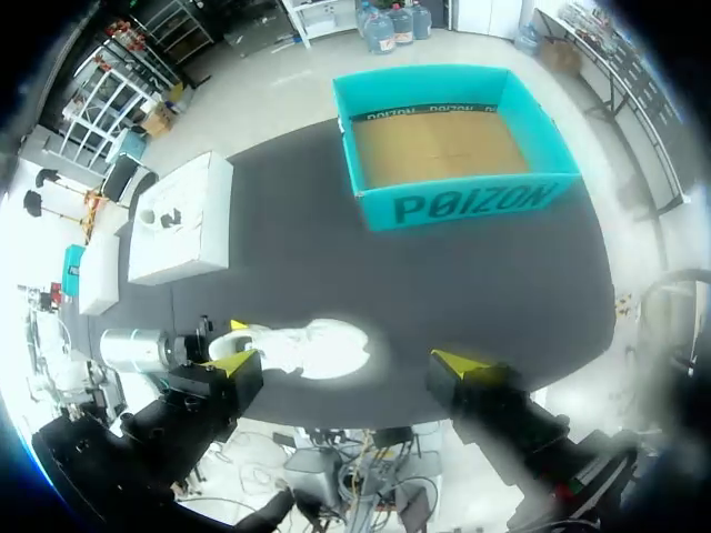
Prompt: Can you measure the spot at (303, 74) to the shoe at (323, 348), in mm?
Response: 2300 mm

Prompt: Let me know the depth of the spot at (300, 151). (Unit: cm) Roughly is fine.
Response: I'd say 51 cm.

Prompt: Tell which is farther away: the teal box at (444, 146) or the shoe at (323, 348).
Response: The teal box is further.

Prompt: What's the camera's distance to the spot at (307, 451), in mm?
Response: Around 982 mm.

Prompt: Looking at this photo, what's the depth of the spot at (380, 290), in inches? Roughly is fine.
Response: I'd say 17 in.

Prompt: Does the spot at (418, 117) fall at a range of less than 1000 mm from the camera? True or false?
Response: True

